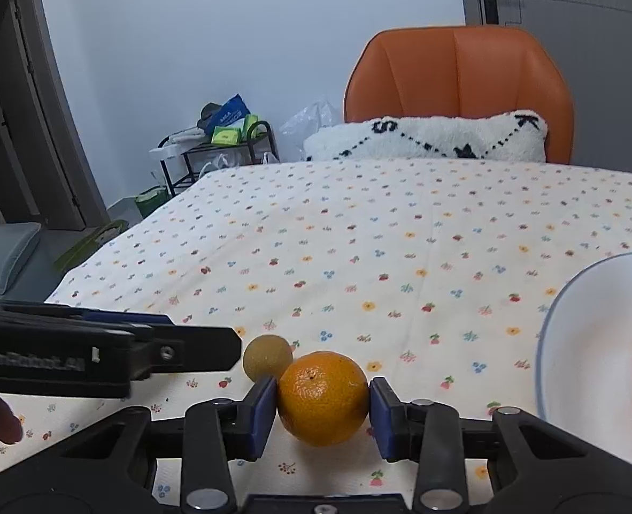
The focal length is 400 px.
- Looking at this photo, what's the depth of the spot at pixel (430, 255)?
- 28 centimeters
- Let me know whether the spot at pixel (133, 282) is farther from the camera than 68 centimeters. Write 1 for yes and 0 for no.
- 0
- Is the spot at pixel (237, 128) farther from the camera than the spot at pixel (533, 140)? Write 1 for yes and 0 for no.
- 1
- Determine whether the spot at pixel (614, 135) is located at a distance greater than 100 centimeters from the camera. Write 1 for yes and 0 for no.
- 1
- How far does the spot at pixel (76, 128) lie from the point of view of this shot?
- 228 centimeters
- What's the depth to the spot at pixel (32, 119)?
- 222 centimeters
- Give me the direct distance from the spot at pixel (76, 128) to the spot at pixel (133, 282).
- 262 centimeters
